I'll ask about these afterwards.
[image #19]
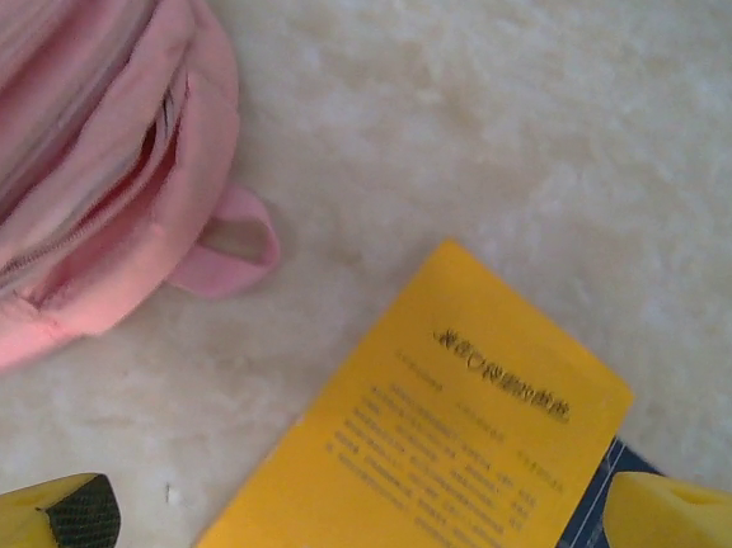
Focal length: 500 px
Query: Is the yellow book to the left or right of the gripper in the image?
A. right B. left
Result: A. right
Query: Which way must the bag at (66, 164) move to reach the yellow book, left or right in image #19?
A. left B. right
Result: B. right
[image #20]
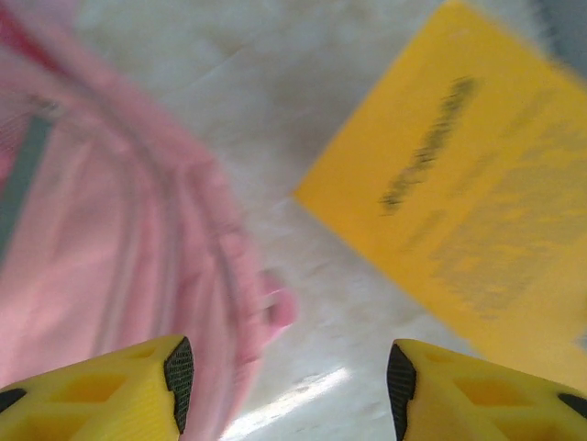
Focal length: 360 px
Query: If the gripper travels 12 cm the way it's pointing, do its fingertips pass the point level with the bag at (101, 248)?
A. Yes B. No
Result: A. Yes
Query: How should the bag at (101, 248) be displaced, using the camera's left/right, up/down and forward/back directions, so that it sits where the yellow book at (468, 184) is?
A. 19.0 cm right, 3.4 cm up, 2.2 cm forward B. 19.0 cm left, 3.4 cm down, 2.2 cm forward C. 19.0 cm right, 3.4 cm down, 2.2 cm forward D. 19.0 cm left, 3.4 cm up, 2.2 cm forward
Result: A. 19.0 cm right, 3.4 cm up, 2.2 cm forward
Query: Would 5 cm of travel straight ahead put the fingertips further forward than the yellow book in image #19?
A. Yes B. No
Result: B. No
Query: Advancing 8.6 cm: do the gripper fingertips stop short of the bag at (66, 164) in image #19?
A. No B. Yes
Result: B. Yes
